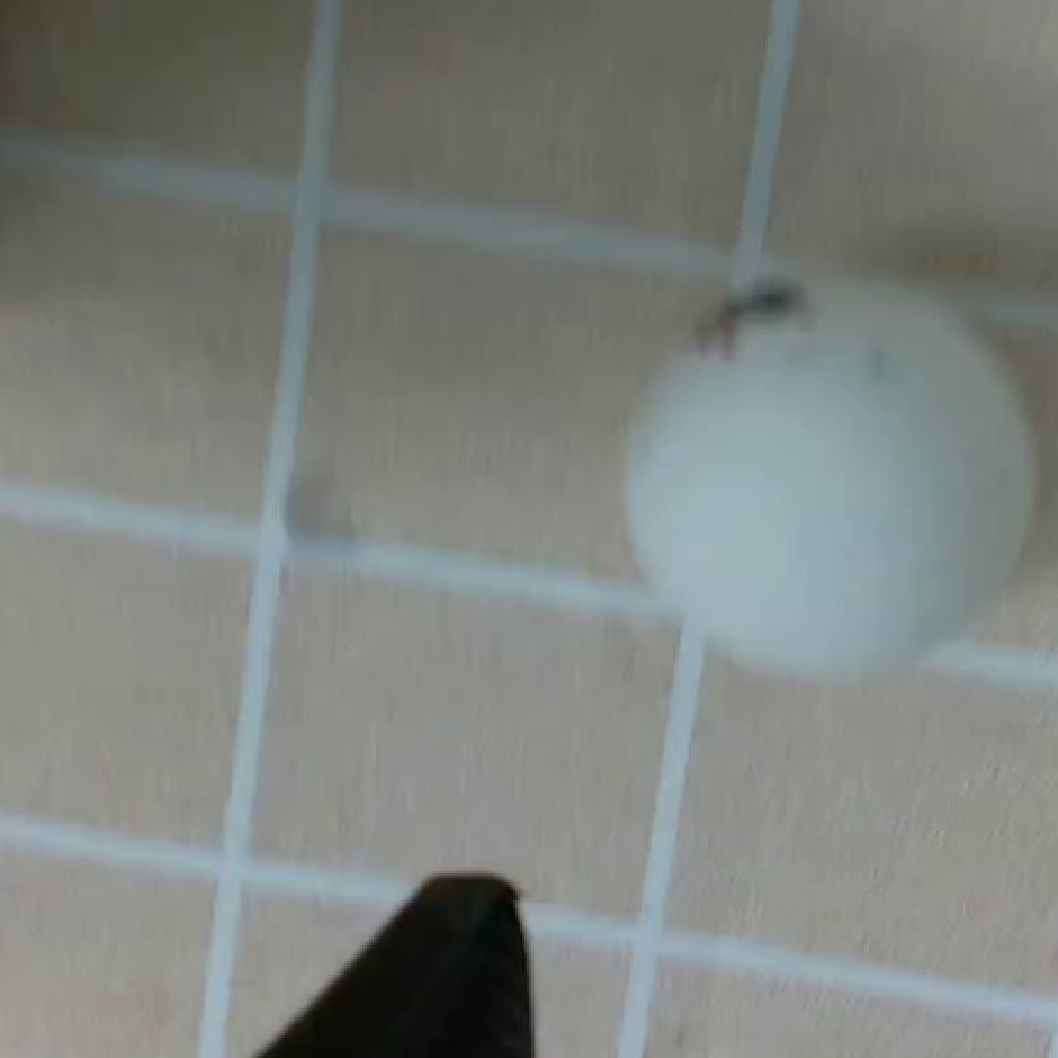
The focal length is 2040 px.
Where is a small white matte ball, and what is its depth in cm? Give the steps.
Position in the image: (827, 489)
Endpoints: (749, 318), (917, 654)
Span in pixels = sqrt((917 - 749)^2 + (654 - 318)^2) = 376 px
Actual span ≈ 3.6 cm
Depth = focal length * actual span / span in pixels = 2040 * 3.6 / 376 = 19.5 cm
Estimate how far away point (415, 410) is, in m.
0.216
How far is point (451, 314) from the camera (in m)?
0.213
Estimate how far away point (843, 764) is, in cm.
21.9
